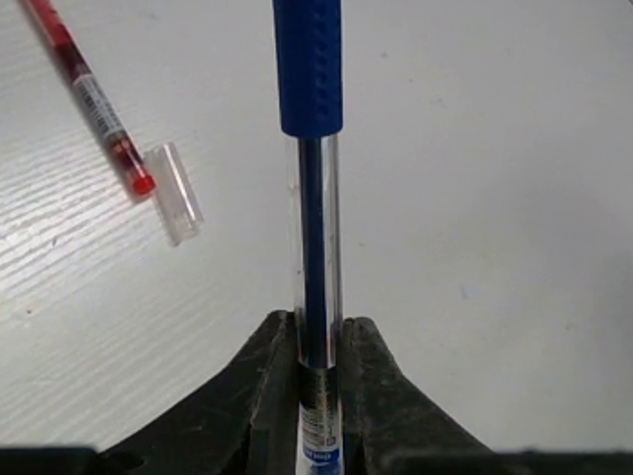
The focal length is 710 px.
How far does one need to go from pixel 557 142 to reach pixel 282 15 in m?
0.41

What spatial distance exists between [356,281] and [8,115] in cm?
17.4

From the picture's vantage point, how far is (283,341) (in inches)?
4.89

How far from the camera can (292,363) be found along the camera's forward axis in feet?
0.40

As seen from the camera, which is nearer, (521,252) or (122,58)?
(122,58)

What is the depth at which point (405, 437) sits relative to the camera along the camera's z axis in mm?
81

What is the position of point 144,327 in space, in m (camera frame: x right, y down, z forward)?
(-0.071, 0.037, 0.294)

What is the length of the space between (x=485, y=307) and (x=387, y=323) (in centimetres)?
6.8

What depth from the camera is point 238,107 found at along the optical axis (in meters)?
0.36

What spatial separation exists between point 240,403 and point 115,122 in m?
0.24

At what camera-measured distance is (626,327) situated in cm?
44.1

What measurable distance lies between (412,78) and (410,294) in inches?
5.58

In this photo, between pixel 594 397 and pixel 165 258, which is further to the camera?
pixel 594 397

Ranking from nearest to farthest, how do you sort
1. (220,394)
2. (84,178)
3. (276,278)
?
(220,394), (84,178), (276,278)

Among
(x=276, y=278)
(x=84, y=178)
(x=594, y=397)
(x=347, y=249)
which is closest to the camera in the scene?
(x=84, y=178)

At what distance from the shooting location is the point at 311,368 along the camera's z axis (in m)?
0.13

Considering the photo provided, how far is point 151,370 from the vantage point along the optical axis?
289mm

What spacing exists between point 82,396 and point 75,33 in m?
0.17

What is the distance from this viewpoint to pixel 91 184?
307 mm

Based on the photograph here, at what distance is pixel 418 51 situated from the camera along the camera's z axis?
1.456ft

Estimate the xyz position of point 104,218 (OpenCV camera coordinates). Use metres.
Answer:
(-0.089, -0.008, 0.304)

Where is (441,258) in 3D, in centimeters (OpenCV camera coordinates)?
(6.9, 1.2, 38.7)

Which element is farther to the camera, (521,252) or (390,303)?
(521,252)
